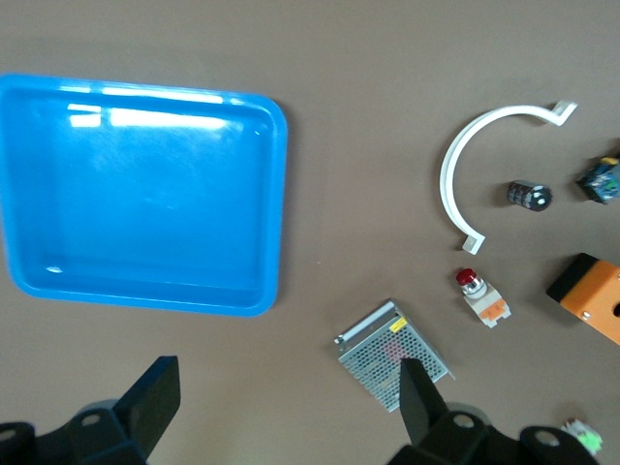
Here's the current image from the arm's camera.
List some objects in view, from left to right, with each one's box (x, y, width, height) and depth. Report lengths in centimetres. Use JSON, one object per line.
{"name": "blue plastic tray", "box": [0, 76, 287, 241], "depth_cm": 46.0}
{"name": "metal power supply", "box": [334, 300, 116, 112], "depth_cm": 47.8}
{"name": "white curved plastic part", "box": [440, 101, 137, 154], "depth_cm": 41.3}
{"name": "orange and black box", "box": [546, 253, 74, 92], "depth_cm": 44.4}

